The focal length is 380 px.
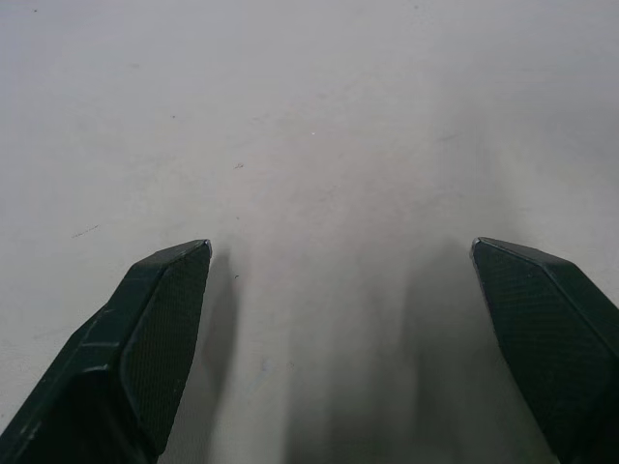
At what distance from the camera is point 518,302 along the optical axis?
0.077 m

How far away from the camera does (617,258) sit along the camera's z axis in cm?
10.2

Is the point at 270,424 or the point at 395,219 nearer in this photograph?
the point at 270,424

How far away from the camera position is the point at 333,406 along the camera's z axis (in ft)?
0.282

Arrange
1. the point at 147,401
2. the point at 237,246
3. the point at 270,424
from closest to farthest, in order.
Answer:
1. the point at 147,401
2. the point at 270,424
3. the point at 237,246

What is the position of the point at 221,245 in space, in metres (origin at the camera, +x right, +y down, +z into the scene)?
(-0.026, 0.004, 0.113)

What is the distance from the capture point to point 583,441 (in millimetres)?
61

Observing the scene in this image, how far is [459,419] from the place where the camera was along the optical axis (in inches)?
3.20

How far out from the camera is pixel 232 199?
0.122m

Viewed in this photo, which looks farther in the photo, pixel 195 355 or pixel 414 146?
pixel 414 146

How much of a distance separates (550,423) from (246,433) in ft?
0.197

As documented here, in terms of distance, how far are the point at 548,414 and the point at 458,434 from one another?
2.0 cm

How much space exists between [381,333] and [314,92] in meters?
0.097

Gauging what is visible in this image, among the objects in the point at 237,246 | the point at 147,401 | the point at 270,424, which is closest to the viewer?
the point at 147,401

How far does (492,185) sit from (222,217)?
8.4cm

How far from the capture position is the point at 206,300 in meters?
0.102

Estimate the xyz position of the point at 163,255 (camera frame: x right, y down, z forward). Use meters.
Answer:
(-0.030, 0.005, 0.080)

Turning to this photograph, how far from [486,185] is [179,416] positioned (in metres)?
0.107

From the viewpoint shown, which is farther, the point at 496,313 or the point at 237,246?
the point at 237,246

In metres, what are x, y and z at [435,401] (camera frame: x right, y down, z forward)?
(0.028, 0.038, 0.084)

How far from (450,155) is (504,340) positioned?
65mm

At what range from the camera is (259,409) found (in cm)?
8.6

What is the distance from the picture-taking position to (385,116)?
13.8cm
